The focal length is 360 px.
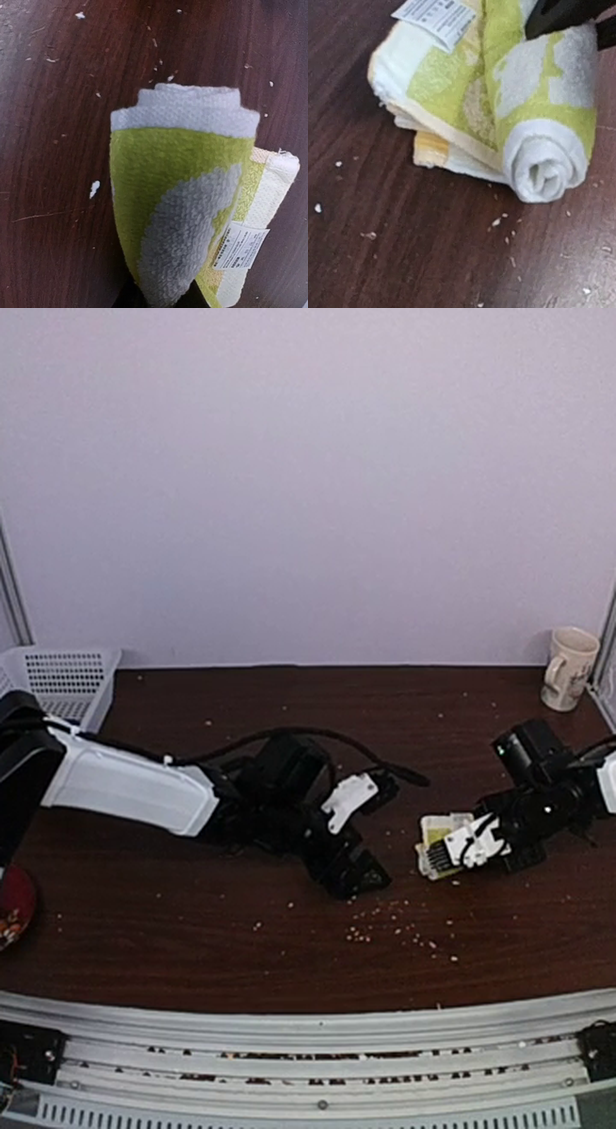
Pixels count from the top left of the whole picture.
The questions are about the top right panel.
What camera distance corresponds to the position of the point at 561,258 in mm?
146

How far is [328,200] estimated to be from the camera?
0.466ft

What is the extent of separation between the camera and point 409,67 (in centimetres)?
14.7

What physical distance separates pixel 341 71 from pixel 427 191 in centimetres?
7.7

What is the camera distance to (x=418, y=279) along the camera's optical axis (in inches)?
5.24

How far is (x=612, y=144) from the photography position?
17.8 cm

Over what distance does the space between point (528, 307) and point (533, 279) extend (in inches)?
0.47

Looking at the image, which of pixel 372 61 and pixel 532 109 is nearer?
pixel 532 109

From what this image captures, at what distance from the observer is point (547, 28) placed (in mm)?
141

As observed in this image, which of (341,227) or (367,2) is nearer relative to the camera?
(341,227)

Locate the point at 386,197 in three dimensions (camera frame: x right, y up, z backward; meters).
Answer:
(-0.032, -0.018, -0.147)

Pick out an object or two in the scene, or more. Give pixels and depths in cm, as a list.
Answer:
- roll (542,128): 11.6 cm

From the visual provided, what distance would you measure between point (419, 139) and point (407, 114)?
1.3 centimetres

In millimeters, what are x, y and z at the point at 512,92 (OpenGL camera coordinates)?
(18, 23, -130)

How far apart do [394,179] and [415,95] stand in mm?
37

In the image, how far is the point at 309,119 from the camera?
0.517 ft

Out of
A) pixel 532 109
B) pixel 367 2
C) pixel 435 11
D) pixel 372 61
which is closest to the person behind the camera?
pixel 532 109

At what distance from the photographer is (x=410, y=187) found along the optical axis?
150 mm
